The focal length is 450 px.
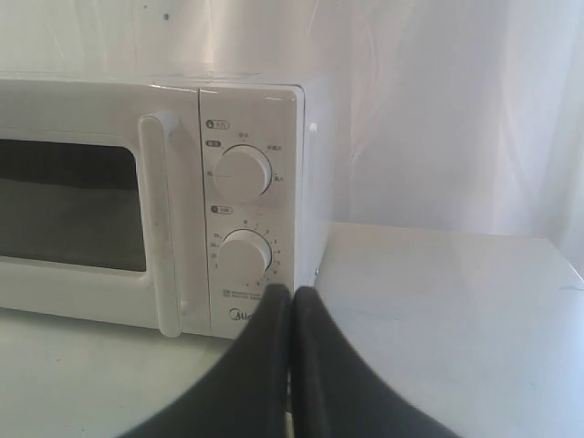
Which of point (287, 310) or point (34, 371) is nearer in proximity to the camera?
point (287, 310)

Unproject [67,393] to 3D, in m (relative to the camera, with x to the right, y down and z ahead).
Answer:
(-0.193, 0.167, 0.392)

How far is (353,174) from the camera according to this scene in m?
0.817

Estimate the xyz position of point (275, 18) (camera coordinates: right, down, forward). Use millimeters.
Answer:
(-26, -305, 759)

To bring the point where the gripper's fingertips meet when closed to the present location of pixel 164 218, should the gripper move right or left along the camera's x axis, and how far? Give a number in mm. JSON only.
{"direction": "left", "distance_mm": 105}

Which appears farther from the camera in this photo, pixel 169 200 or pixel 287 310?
pixel 169 200

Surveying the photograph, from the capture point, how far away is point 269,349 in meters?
0.084

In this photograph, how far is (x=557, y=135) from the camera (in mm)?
723

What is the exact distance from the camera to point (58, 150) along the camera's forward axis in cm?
41.4

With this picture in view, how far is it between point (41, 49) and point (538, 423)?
97.1 centimetres

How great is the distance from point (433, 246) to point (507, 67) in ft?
1.002

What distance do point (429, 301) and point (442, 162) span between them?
31.7cm

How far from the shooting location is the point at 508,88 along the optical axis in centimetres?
71.8

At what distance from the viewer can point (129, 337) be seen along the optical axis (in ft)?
1.534

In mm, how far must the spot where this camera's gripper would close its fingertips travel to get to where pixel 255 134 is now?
256

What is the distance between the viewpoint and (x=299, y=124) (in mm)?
365

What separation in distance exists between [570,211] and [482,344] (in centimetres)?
42.2

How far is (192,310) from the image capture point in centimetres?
43.0

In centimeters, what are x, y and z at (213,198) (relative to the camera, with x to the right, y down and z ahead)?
(-6.7, -0.2, 38.7)

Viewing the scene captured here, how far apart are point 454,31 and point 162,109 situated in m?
0.532

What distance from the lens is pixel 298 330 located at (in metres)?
0.095

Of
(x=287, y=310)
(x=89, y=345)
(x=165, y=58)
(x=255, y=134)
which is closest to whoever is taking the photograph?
(x=287, y=310)

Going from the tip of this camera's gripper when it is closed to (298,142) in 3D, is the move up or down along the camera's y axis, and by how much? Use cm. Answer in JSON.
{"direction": "up", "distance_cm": 7.9}

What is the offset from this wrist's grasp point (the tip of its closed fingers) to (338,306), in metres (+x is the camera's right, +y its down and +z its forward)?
(0.056, 0.091, 0.404)

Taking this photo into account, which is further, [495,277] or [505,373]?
[495,277]

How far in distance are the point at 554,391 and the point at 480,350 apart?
70 millimetres

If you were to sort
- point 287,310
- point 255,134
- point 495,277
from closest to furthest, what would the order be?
1. point 287,310
2. point 255,134
3. point 495,277
